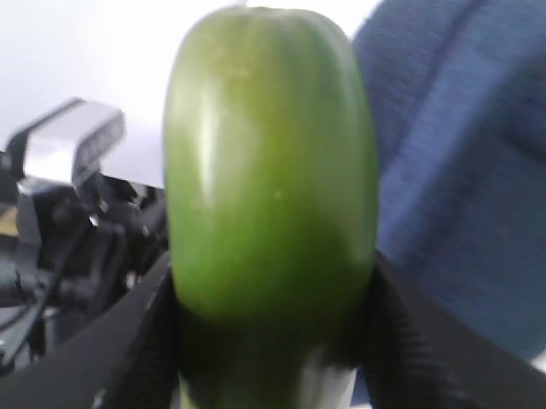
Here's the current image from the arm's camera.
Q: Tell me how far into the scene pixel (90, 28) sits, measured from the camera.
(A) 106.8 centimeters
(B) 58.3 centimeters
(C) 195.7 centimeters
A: (B)
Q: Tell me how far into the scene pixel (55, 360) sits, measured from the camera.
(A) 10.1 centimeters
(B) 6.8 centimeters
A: (B)
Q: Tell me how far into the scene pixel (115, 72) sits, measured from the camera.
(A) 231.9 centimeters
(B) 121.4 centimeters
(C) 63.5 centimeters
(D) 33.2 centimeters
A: (C)
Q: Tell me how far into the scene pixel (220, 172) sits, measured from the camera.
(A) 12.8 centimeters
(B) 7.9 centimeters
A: (B)
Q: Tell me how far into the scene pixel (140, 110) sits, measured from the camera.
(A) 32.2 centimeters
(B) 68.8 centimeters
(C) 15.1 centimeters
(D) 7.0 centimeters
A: (B)
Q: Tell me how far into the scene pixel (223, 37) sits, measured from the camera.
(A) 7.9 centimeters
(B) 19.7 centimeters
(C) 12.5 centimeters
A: (A)
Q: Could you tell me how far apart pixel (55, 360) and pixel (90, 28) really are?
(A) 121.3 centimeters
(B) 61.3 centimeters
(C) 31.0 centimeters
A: (B)
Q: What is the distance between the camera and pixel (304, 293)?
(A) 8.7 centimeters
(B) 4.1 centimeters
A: (A)
